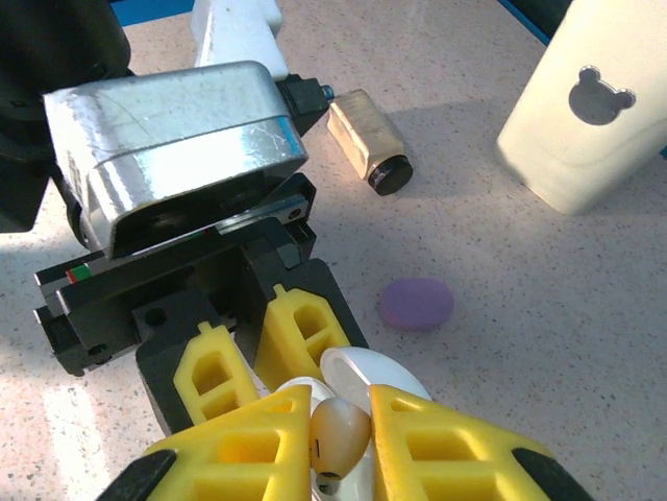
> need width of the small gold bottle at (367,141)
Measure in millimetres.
Something like 53 mm.
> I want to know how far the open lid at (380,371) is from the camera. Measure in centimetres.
Close to 10.9 cm.
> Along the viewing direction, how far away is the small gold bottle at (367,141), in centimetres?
Close to 38.1 cm.
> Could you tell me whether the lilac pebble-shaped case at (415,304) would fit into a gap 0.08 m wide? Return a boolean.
True
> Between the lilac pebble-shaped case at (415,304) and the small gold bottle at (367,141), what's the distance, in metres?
They're about 0.158 m apart.
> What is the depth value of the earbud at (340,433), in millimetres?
About 83 mm from the camera.
